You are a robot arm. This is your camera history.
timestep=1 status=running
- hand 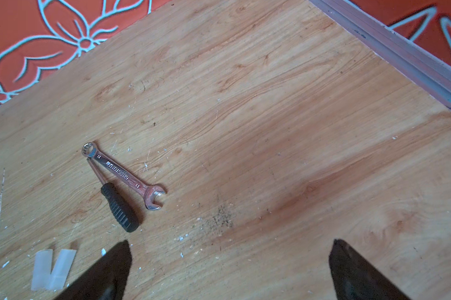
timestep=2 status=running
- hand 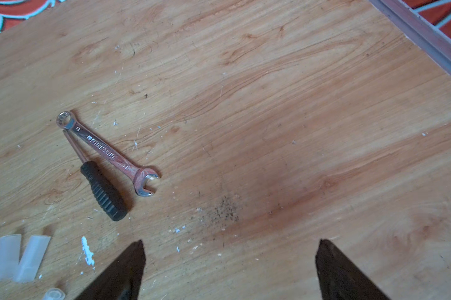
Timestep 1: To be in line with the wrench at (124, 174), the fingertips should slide 13 cm to the left.
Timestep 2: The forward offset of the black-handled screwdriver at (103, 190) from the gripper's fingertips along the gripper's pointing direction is 9 cm.
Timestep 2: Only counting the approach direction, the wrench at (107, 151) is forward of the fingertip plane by 14 cm.
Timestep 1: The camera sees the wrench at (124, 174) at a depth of 27 cm.
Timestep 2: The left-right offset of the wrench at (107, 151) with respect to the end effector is 14 cm to the left.
